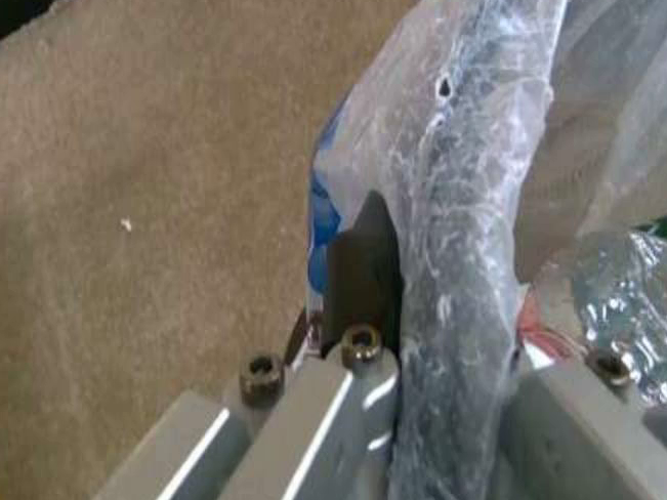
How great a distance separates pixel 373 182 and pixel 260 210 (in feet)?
1.42

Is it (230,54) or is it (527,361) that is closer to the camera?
(527,361)

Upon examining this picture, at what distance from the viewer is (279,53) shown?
2.063ft

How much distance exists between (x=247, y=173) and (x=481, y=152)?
487 millimetres

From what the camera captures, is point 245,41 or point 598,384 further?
point 245,41

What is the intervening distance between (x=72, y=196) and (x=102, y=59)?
163mm

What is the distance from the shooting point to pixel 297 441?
78mm

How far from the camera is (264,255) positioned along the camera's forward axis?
0.52m

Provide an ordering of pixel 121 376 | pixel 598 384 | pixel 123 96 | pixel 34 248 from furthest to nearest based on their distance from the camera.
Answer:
1. pixel 123 96
2. pixel 34 248
3. pixel 121 376
4. pixel 598 384

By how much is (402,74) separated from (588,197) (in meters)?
0.12

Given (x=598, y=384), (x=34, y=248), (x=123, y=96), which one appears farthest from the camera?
(x=123, y=96)

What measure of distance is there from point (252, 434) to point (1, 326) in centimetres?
55.3

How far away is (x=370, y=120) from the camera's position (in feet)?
0.40

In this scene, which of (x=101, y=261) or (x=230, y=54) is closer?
(x=101, y=261)

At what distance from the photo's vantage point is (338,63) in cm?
61.0

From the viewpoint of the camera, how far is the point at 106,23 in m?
0.69

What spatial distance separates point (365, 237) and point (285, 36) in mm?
570

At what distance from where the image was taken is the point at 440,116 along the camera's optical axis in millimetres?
99

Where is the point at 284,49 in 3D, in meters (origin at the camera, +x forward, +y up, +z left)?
(0.629, 0.192, 0.062)

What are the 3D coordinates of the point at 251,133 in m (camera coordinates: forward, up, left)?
(0.584, 0.103, 0.096)

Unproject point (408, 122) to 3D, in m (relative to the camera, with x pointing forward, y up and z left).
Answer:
(0.107, 0.021, -0.016)

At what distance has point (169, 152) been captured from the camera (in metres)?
0.59

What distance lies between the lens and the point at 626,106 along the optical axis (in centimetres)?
17.3
